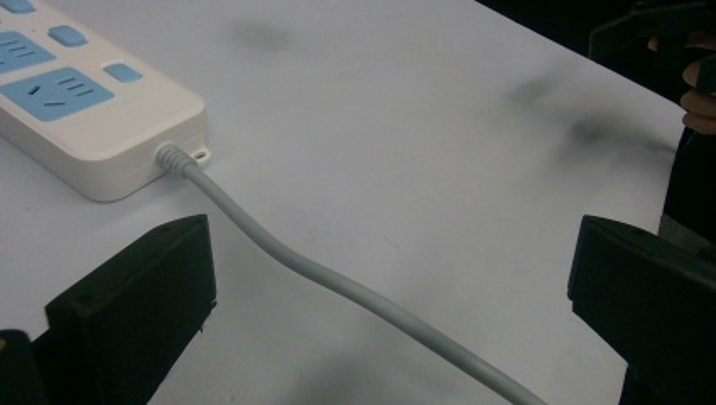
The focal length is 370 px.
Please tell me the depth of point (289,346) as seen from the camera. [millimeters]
Somewhere near 152 mm.
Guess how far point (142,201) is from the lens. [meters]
Its depth is about 0.179 m.
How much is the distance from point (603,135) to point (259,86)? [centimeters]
It comes to 32.8 cm.
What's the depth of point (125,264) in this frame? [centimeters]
The camera is 6.4 cm from point (125,264).
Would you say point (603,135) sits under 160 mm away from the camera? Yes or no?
no
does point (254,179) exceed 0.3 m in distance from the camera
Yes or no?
no
